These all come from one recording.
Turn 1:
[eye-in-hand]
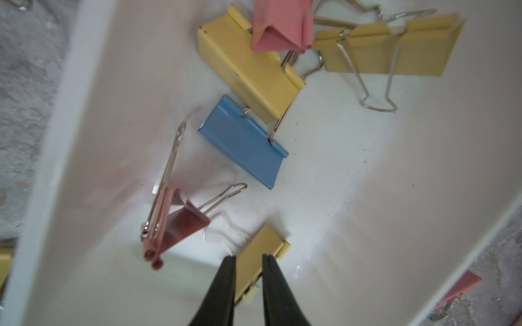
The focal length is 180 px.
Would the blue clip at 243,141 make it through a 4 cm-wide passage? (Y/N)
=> Y
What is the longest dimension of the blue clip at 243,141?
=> Around 5.0 cm
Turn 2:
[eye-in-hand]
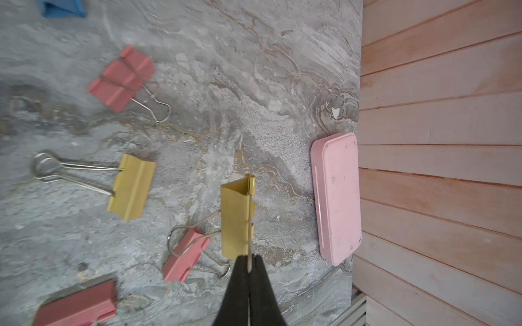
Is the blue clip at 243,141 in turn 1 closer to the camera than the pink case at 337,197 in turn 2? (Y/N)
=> Y
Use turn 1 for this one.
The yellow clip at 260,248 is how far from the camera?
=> Around 13.1 cm
